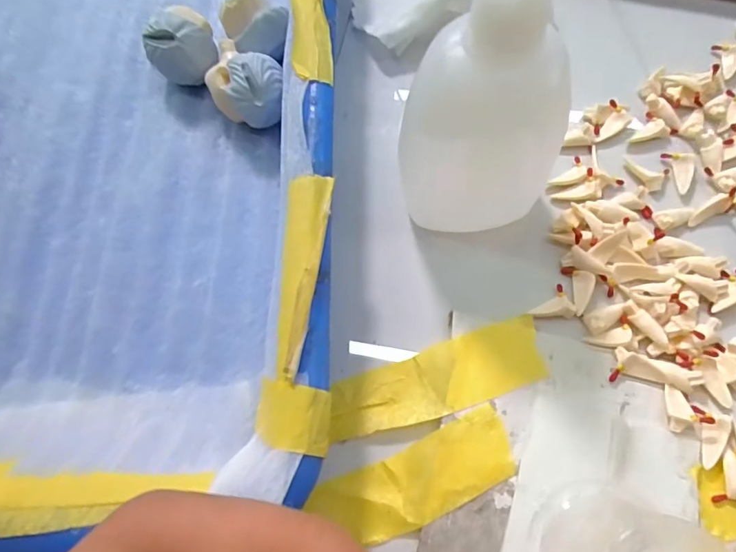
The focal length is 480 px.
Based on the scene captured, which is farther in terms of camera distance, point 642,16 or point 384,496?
point 642,16

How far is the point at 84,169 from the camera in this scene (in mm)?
171

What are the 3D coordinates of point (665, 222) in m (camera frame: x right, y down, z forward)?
(0.097, -0.017, 0.155)

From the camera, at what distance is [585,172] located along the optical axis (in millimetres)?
163

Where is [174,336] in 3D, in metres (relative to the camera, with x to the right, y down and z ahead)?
(-0.060, 0.019, 0.151)

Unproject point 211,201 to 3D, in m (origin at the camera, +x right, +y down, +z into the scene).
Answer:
(-0.053, -0.025, 0.169)

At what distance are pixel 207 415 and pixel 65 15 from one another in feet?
0.55

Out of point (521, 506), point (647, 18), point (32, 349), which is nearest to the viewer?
point (521, 506)

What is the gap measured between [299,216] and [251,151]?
5.4 cm

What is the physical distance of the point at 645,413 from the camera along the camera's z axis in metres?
0.14

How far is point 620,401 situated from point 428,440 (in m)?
0.06

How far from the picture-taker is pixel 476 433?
5.26 inches

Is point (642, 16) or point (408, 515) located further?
point (642, 16)

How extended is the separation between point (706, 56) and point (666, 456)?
15.2 cm

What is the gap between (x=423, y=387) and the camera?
0.14 meters

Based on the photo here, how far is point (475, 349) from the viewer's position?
0.14 m

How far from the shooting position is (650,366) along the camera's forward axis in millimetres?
136

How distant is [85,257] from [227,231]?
46mm

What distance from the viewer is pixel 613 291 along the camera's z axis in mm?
150

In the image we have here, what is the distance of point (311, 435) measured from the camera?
113 millimetres

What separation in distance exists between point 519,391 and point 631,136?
4.07 inches

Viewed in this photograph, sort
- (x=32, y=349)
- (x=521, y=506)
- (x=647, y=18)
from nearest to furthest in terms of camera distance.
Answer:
1. (x=521, y=506)
2. (x=32, y=349)
3. (x=647, y=18)

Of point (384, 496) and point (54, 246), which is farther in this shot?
point (54, 246)
